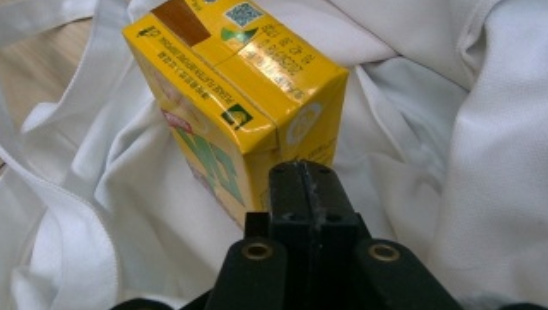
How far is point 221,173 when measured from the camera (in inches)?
4.72

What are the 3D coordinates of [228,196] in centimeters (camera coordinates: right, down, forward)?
(-1.8, 1.7, 15.0)

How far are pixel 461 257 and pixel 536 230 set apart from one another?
0.075 ft

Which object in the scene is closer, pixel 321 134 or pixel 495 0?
pixel 321 134

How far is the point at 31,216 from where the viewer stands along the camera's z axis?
184 millimetres

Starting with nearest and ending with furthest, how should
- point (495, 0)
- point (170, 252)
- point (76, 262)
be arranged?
point (495, 0) < point (76, 262) < point (170, 252)

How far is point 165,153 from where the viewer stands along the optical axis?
0.21 metres

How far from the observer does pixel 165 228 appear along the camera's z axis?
19.1cm

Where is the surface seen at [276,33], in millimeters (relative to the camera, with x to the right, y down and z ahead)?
(1, -37, 113)

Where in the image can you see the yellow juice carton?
(232, 86)

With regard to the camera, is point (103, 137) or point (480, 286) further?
point (103, 137)

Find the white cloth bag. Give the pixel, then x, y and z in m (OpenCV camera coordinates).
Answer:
(499, 129), at (0.073, -0.008, 0.123)

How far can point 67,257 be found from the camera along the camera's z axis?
15.0 centimetres

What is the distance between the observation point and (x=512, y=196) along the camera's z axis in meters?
0.12

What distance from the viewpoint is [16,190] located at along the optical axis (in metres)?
0.18

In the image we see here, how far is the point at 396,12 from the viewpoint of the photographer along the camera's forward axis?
195mm

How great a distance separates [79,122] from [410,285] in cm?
19.1

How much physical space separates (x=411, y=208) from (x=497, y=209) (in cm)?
6.2

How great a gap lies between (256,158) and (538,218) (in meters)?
0.09
